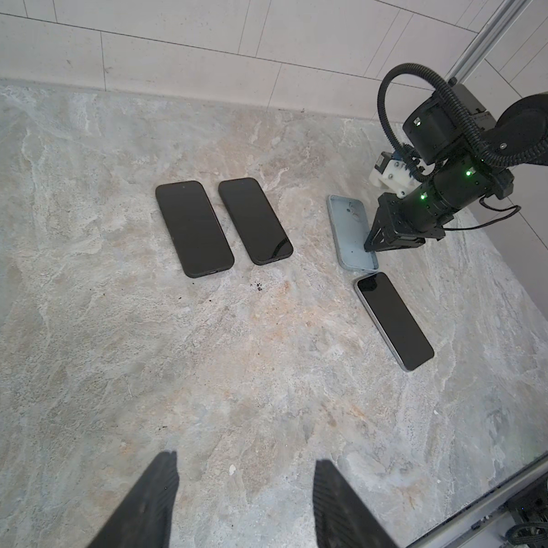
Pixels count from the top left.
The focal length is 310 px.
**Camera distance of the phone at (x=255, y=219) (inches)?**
I'd estimate 19 in.

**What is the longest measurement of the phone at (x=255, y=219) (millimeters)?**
Maybe 149 mm.

